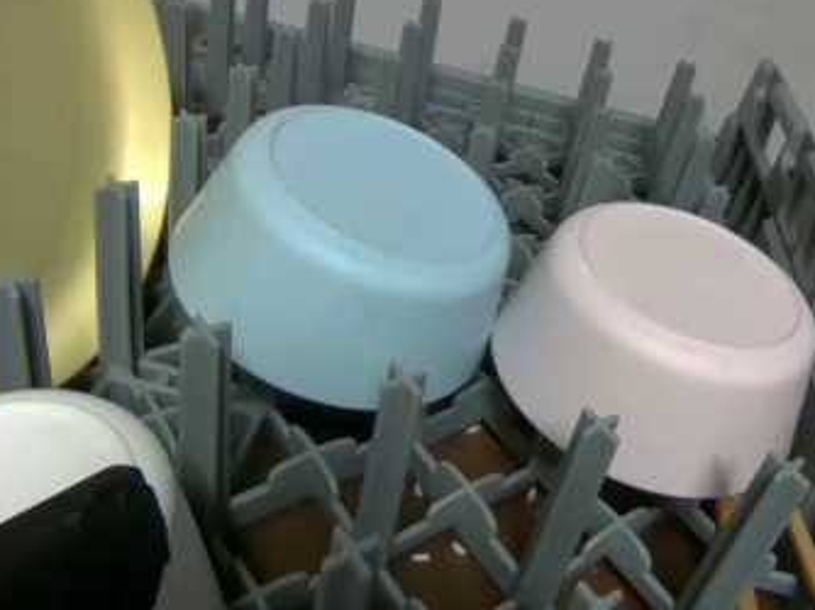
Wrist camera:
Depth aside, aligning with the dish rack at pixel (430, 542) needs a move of 3.2 centimeters left and 14.1 centimeters down.
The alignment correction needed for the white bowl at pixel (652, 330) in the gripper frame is 3.9 centimeters right and 6.2 centimeters down.
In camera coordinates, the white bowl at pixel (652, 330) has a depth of 24.3 centimeters.
